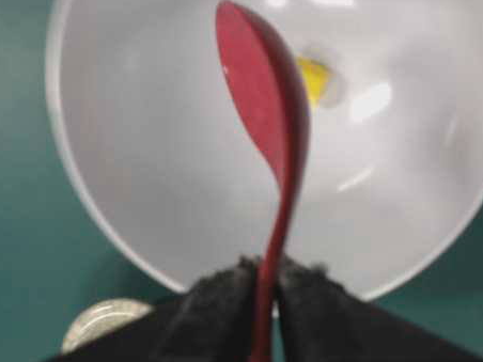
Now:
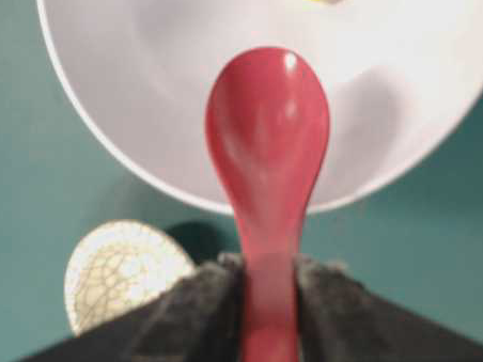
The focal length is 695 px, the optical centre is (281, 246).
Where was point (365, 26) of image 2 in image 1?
[356, 129]
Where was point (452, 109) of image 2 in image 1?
[443, 228]
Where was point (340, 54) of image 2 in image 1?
[331, 153]
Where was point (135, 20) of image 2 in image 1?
[141, 116]
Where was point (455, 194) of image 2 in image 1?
[432, 282]
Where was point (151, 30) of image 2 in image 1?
[155, 125]
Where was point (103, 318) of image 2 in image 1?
out of view
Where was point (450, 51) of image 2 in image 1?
[439, 169]
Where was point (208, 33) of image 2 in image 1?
[208, 127]
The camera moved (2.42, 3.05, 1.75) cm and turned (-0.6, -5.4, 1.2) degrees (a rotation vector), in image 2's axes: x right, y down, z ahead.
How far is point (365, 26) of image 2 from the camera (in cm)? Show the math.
In image 1: (356, 129)
Lens distortion: small
With the camera's turn undone = (356, 129) rotated by (0.6, 5.4, -1.2) degrees = (421, 117)
Parallax in y = 117 - 26 = 91 px
Pixels from centre = 117 - 246 = -129 px
Depth = (focal length × move down - pixels from centre × move ahead) / parallax = (695 × 3.05 - (-129) × 1.75) / 91 = (2119.75 - (-225.75)) / 91 = 2345.5 / 91 = 25.8 cm
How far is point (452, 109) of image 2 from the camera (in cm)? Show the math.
In image 1: (443, 228)
Lens distortion: small
With the camera's turn undone = (443, 228) rotated by (0.6, 5.4, -1.2) degrees = (513, 216)
Parallax in y = 216 - 109 = 107 px
Pixels from centre = 216 - 246 = -30 px
Depth = (focal length × move down - pixels from centre × move ahead) / parallax = (695 × 3.05 - (-30) × 1.75) / 107 = (2119.75 - (-52.5)) / 107 = 2172.25 / 107 = 20.3 cm
